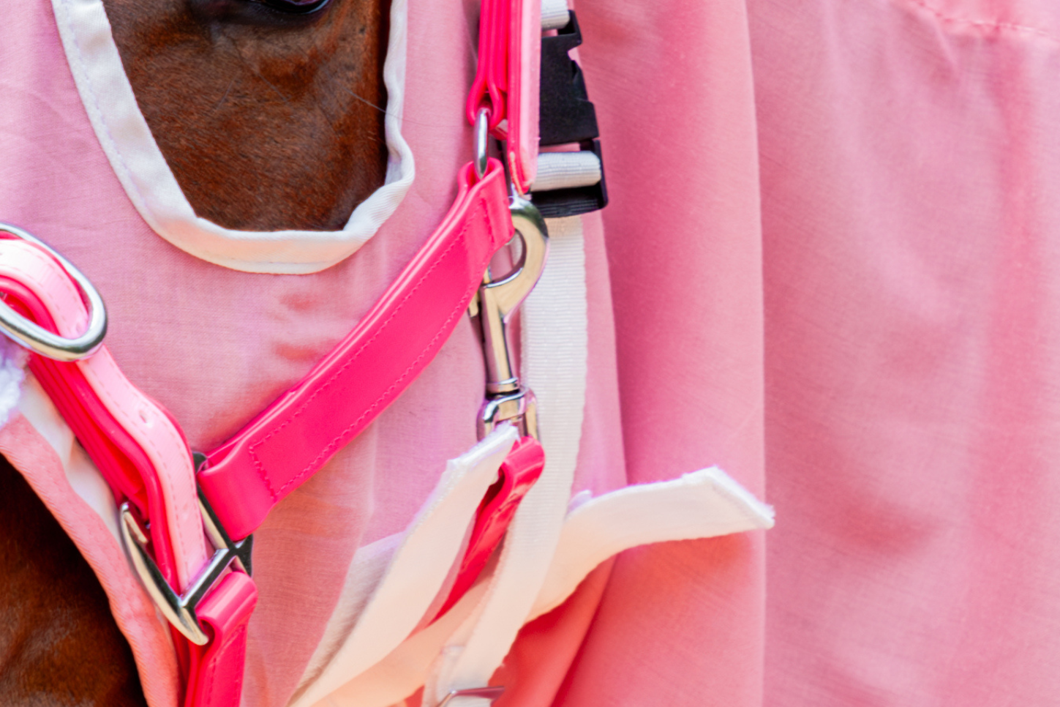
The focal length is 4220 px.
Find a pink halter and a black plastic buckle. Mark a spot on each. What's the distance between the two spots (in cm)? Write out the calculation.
Pink halter: pixel (301, 423), depth: about 125.1 cm
Black plastic buckle: pixel (567, 124), depth: about 130.4 cm
Gap across the image: about 11.9 cm
Depth gap = 130.4 - 125.1 = 5.3 cm
Distance = sqrt(gap across the image^2 + depth gap^2) = sqrt(11.9^2 + 5.3^2) = 13.0 cm
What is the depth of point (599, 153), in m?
1.303
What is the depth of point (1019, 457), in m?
1.348
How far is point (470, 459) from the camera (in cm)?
127.6
